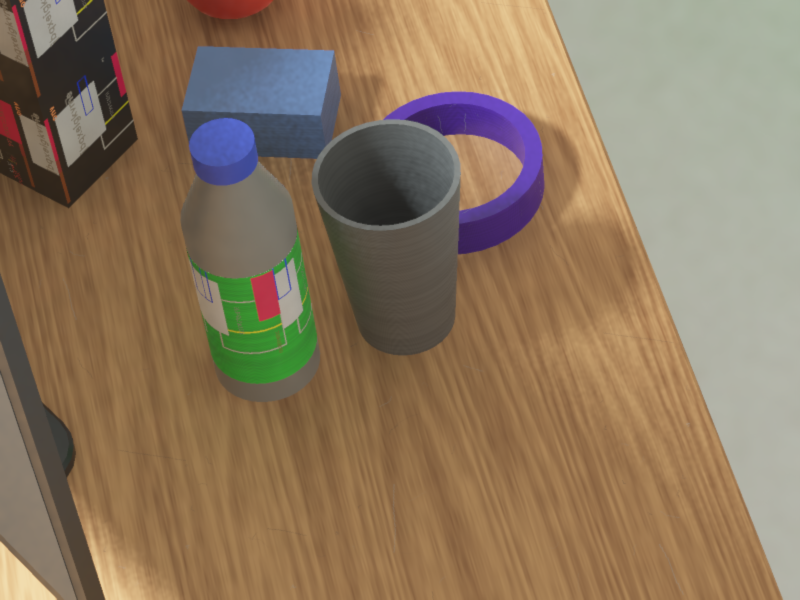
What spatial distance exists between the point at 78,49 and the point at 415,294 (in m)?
0.225

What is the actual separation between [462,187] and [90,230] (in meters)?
0.198

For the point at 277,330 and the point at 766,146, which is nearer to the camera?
the point at 277,330

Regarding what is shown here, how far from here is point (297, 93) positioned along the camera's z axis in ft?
4.572

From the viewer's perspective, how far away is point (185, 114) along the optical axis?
1.395 metres

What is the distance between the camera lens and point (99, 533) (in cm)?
126.5

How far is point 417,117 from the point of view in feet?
4.572

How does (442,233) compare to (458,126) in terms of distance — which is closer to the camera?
(442,233)

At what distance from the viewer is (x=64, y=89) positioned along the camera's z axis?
135.3 cm

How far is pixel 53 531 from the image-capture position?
3.433 feet

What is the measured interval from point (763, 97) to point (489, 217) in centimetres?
107.1

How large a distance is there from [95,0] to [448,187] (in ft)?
0.706

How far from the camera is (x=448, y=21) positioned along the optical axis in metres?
1.466

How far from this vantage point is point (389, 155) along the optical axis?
1.286 metres

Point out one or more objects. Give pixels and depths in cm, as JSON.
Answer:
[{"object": "block", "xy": [267, 96], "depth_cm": 139.4}, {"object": "cup", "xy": [401, 258], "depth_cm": 124.8}]

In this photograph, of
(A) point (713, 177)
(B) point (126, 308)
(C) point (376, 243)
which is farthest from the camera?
(A) point (713, 177)

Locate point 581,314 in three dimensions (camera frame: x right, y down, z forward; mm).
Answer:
(91, 7, 1324)

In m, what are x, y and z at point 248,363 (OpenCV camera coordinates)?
(-0.074, 0.031, 1.284)
